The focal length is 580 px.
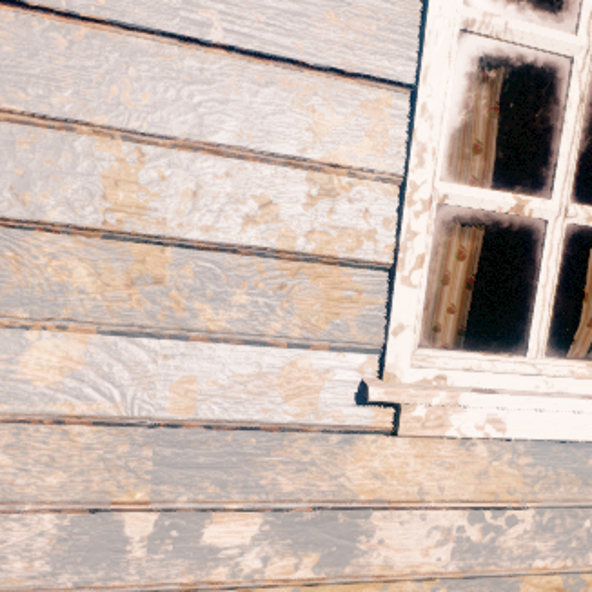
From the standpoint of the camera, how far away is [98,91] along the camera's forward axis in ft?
4.45

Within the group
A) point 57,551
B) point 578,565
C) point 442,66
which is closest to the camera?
point 442,66

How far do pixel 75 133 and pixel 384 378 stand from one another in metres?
0.87

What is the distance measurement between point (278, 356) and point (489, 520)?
773 millimetres

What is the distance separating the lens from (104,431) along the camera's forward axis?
4.73 ft

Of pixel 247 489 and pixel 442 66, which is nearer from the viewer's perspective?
pixel 442 66

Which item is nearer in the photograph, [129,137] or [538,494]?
[129,137]

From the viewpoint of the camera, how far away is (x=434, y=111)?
1.37 metres

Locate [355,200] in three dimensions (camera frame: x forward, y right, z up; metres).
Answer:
(1.43, 0.15, 0.23)

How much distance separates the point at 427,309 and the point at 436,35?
71 cm

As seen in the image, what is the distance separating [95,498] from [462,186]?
3.87 feet

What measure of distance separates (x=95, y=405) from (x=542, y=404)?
1.08 metres

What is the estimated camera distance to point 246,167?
1405 millimetres

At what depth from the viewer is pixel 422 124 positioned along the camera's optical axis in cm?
138

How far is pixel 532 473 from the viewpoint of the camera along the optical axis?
1.54 metres

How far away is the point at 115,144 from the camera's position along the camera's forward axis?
1382 mm

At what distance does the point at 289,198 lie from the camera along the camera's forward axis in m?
1.41

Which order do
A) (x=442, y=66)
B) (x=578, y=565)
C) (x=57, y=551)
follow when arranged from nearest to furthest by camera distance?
(x=442, y=66)
(x=57, y=551)
(x=578, y=565)

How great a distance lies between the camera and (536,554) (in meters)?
1.57

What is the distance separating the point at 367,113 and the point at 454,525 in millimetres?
1121

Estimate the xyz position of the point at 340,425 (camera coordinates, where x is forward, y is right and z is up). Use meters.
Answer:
(1.47, 0.12, -0.33)

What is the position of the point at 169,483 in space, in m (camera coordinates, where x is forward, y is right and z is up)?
(1.45, -0.29, -0.46)
